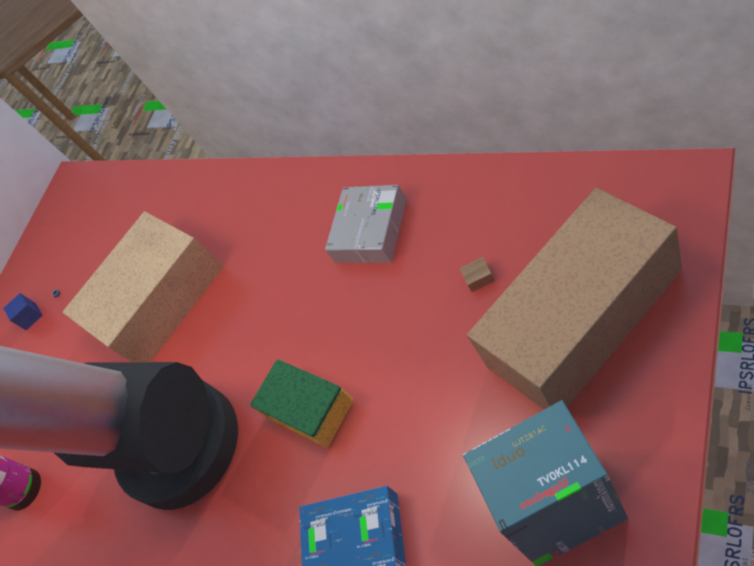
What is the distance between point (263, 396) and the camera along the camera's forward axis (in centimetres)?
78.6

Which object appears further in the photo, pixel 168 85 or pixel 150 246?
pixel 168 85

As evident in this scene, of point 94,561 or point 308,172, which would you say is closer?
point 94,561

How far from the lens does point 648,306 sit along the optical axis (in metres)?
0.71

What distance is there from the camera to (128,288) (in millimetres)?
897

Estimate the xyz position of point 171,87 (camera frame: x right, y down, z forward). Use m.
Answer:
(-0.359, -0.342, 1.356)

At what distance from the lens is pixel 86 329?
89.0 centimetres

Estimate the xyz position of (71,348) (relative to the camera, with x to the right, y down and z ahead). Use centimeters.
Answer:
(-38.7, 8.4, 98.1)

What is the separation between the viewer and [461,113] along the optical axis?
1204mm

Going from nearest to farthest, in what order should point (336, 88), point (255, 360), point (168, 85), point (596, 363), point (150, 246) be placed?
point (596, 363)
point (255, 360)
point (150, 246)
point (336, 88)
point (168, 85)

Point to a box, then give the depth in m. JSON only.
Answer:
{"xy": [545, 485], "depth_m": 0.547}

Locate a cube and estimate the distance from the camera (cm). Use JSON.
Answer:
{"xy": [23, 312], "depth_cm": 101.3}

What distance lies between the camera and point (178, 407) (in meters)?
0.74

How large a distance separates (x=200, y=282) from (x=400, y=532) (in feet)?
1.32

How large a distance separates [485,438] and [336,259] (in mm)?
277

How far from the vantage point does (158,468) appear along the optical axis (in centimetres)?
71.5

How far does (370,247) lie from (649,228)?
0.971 feet

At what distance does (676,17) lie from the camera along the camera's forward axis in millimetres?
935

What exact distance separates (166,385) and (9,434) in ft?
0.51
